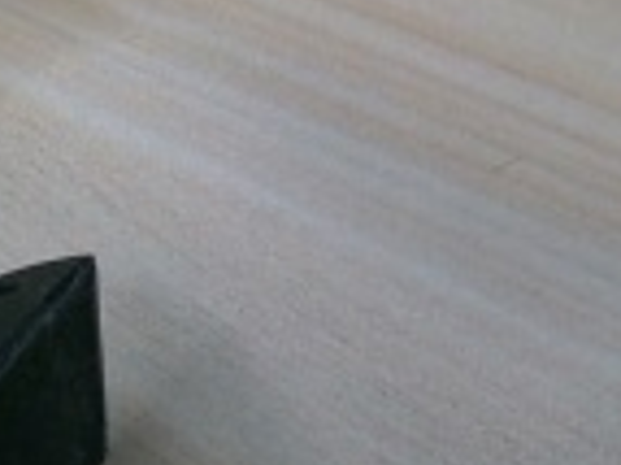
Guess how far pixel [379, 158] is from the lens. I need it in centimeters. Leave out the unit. 12.3
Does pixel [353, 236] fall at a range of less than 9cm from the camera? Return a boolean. False
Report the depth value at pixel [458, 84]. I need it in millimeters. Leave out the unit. 128
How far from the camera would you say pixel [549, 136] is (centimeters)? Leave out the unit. 12.3
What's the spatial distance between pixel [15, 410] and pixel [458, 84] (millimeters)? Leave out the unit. 80
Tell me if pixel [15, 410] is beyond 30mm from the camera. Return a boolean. True
